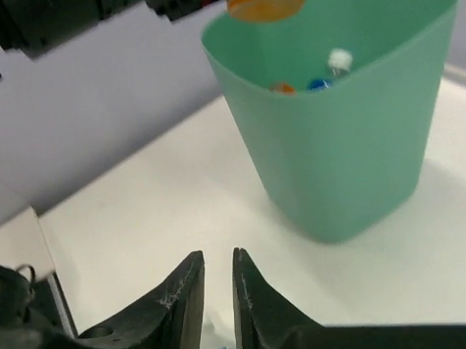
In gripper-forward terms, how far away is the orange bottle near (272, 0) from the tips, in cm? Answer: about 23 centimeters
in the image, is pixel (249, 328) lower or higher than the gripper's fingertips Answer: lower
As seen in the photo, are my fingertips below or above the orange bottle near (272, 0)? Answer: below
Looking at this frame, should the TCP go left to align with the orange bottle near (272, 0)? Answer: no
